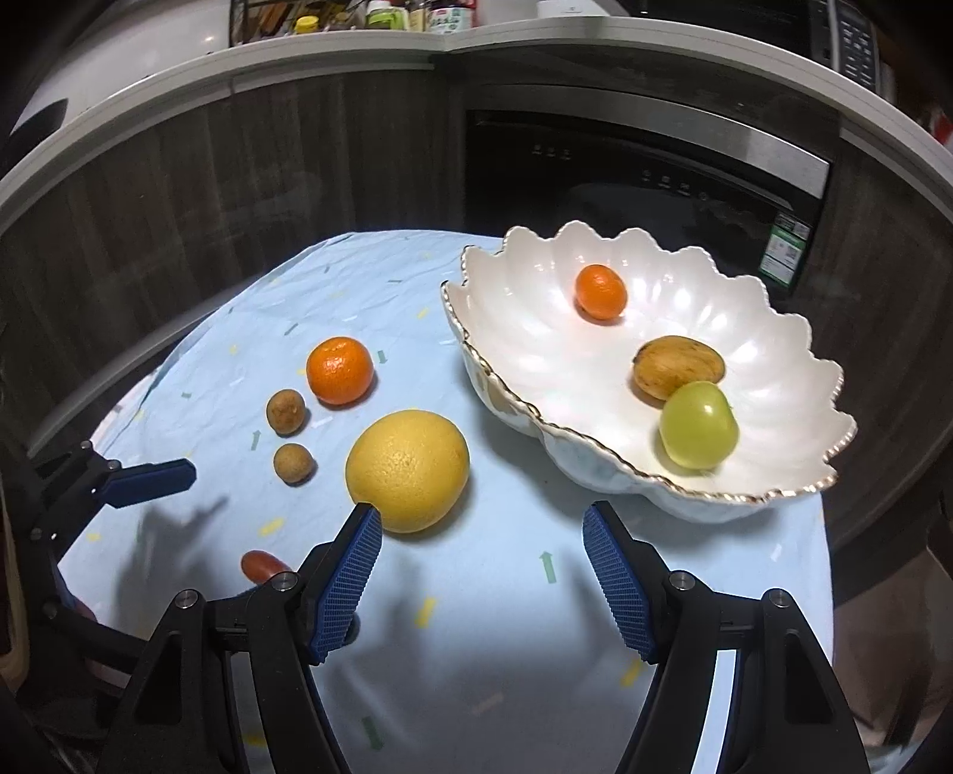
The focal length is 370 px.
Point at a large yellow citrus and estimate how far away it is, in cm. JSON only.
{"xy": [408, 466], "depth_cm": 14.4}
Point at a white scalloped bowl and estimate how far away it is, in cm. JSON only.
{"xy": [551, 372], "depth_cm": 24.2}
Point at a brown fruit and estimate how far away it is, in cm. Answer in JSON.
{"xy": [670, 361], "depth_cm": 20.1}
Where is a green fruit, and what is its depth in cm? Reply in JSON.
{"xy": [696, 428], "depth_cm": 16.3}
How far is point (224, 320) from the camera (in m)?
0.29
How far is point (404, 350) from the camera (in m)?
0.27
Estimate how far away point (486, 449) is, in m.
0.21
